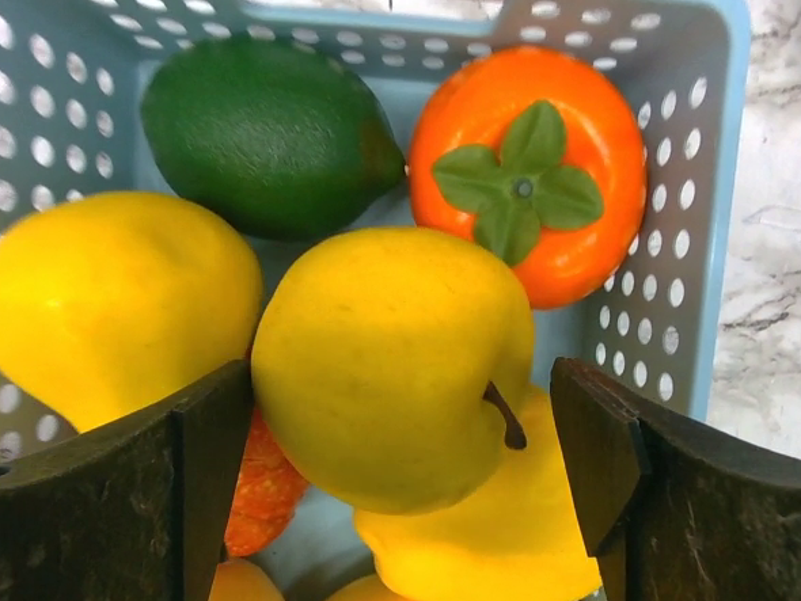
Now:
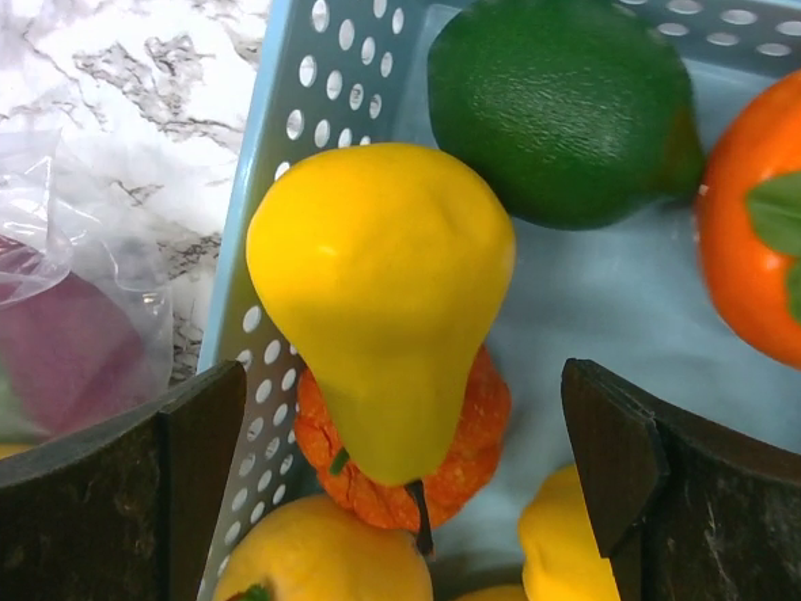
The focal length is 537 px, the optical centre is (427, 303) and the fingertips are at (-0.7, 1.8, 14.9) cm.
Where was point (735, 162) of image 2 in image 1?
[420, 150]
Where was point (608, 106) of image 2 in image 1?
[302, 126]
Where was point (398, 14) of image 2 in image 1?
[103, 75]
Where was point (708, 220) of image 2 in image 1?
[414, 197]
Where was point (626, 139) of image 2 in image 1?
[325, 150]
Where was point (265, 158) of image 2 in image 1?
out of view
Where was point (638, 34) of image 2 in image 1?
[316, 65]
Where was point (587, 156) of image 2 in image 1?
[297, 171]
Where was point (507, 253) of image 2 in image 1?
[245, 269]
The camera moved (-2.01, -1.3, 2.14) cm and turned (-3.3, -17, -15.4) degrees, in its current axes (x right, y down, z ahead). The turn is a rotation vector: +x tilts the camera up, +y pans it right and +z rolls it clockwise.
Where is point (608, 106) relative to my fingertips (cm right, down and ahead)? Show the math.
Match in image 1: (302, 126)
Lens distortion: small
Corrected for the turn = (302, 126) rotated by (3.3, 17, 15.4) degrees = (517, 87)
Shift in x = 517 - 608 = -91 px
Pixels from centre = 517 - 427 = 90 px
Depth = (focal length * move right - pixels from centre * move ahead) / shift = (537 * (-2.01) - 90 * 2.14) / (-91) = (-1079.37 - 192.6) / (-91) = -1271.97 / (-91) = 14.0 cm
Right of the camera = (x - centre x) * depth / focal length = (608 - 427) * 14.0 / 537 = 4.7 cm
Down from the camera = (y - centre y) * depth / focal length = (106 - 303) * 14.0 / 537 = -5.1 cm
From the fingertips = (right, down, depth) - fingertips = (4.7, -5.1, 14.0) - (-0.7, 1.8, 14.9) = (5.4, -6.9, -0.9) cm
Between the fingers? no
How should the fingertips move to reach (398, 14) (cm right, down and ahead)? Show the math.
Match in image 1: (103, 75)
Lens distortion: too large to triangulate
Estimated depth: about 18.4 cm
Right of the camera = (x - centre x) * depth / focal length = (398 - 427) * 18.4 / 537 = -1.0 cm
Down from the camera = (y - centre y) * depth / focal length = (14 - 303) * 18.4 / 537 = -9.9 cm
From the fingertips = (right, down, depth) - fingertips = (-1.0, -9.9, 18.4) - (-0.7, 1.8, 14.9) = (-0.3, -11.7, 3.5) cm
Between the fingers? no
